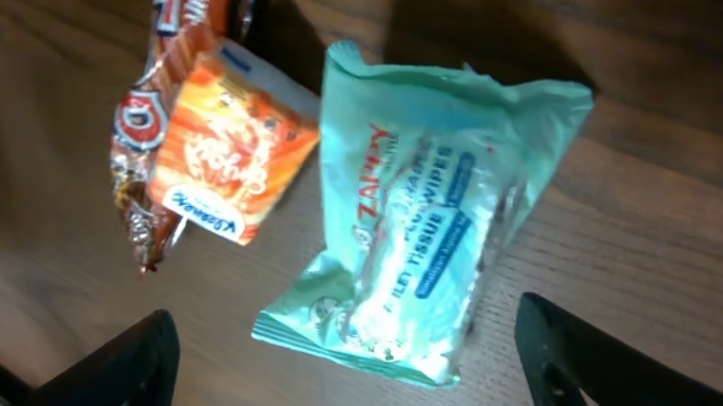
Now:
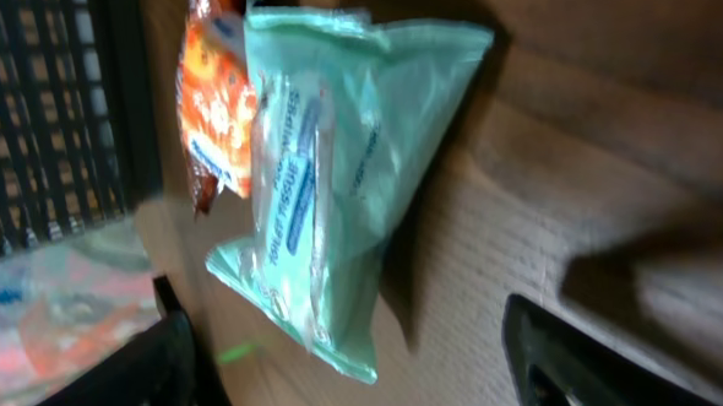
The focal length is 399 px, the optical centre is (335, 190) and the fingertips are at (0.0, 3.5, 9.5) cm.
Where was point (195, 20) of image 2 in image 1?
[178, 46]
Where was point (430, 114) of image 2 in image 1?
[560, 156]
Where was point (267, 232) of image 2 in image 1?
[379, 283]
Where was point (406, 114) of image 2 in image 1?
[539, 157]
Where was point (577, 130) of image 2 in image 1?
[654, 159]
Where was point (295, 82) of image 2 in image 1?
[443, 137]
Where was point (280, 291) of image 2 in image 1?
[392, 337]
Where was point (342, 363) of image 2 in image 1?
[433, 384]
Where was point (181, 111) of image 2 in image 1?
[152, 157]
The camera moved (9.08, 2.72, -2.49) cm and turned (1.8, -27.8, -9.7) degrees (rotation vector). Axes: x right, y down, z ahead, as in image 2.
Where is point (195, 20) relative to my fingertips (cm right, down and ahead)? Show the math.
Match in image 1: (178, 46)
Lens distortion: small
With the camera's turn undone = (178, 46) rotated by (-1.8, 27.8, 9.7) degrees = (402, 60)
Shift in x = 402 - 195 = 207 px
Pixels from centre = 402 - 335 = 67 px
Depth = (focal length * move right - pixels from centre * move ahead) / shift = (399 * 9.08 - 67 * (-2.49)) / 207 = (3622.92 - (-166.83)) / 207 = 3789.75 / 207 = 18.3 cm
Right of the camera = (x - centre x) * depth / focal length = (195 - 335) * 18.3 / 399 = -6.4 cm
Down from the camera = (y - centre y) * depth / focal length = (20 - 190) * 18.3 / 399 = -7.8 cm
From the fingertips = (right, down, depth) - fingertips = (-6.4, -7.8, 18.3) - (0.0, 3.5, 9.5) = (-6.4, -11.3, 8.8) cm
Would closing now pinch that exact spot? no
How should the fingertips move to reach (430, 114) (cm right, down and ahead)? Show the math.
Match in image 1: (560, 156)
Lens distortion: small
With the camera's turn undone = (560, 156) rotated by (-1.8, 27.8, 9.7) degrees = (957, 237)
Shift in x = 957 - 430 = 527 px
Pixels from centre = 957 - 335 = 622 px
Depth = (focal length * move right - pixels from centre * move ahead) / shift = (399 * 9.08 - 622 * (-2.49)) / 527 = (3622.92 - (-1548.78)) / 527 = 5171.7 / 527 = 9.8 cm
Right of the camera = (x - centre x) * depth / focal length = (430 - 335) * 9.8 / 399 = 2.3 cm
Down from the camera = (y - centre y) * depth / focal length = (114 - 190) * 9.8 / 399 = -1.9 cm
From the fingertips = (right, down, depth) - fingertips = (2.3, -1.9, 9.8) - (0.0, 3.5, 9.5) = (2.3, -5.4, 0.3) cm
Would closing now pinch that exact spot? no
